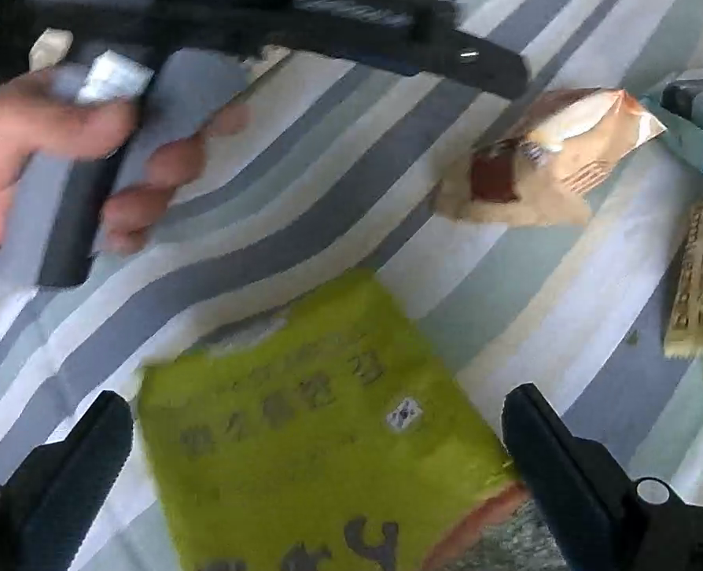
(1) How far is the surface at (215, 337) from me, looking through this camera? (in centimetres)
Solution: 19.2 centimetres
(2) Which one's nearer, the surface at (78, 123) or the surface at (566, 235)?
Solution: the surface at (78, 123)
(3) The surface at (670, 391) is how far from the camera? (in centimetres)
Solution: 15.2 centimetres
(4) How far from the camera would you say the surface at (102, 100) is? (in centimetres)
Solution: 12.6 centimetres
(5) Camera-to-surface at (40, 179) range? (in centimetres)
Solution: 14.0 centimetres
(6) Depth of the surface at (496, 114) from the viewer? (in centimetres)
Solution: 23.9 centimetres
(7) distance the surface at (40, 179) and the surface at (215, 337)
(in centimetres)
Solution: 9.3 centimetres
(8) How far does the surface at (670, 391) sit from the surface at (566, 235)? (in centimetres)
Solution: 8.1 centimetres
